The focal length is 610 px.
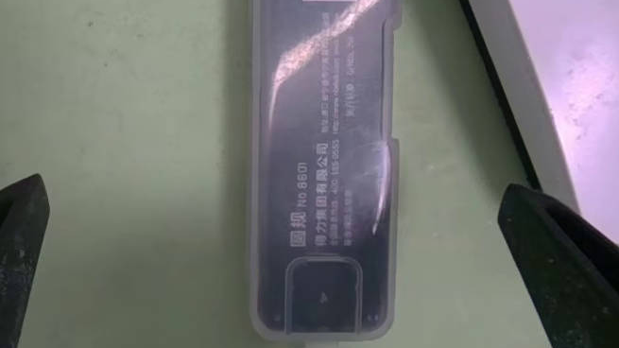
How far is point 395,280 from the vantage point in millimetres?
154

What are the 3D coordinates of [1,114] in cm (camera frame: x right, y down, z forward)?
(-8.1, -1.6, 15.2)

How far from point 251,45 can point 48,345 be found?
0.317 feet

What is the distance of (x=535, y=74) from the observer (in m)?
0.14

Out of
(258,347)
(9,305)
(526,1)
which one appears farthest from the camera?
(258,347)

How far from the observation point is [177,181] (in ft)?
0.52

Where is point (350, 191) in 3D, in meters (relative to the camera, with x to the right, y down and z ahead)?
(0.009, 0.004, 0.151)

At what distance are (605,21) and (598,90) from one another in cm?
1.5

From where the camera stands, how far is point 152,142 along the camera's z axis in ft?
0.52

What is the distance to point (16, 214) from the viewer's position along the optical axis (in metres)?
0.10

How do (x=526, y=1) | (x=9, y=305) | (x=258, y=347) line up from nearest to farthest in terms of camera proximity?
(x=9, y=305) < (x=526, y=1) < (x=258, y=347)

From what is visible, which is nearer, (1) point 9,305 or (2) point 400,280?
(1) point 9,305

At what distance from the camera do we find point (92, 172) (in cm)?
15.5

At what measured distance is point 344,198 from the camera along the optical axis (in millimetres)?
151

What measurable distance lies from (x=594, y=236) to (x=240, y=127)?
3.46 inches

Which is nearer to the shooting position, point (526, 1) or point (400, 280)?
point (526, 1)

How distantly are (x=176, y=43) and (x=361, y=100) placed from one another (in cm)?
5.1

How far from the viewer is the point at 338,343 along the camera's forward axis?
0.17 metres

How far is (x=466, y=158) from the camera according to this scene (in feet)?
0.56

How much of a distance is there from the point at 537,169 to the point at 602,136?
0.02 m

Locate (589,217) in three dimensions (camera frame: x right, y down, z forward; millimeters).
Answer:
(63, 10, 148)

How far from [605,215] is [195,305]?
101 millimetres
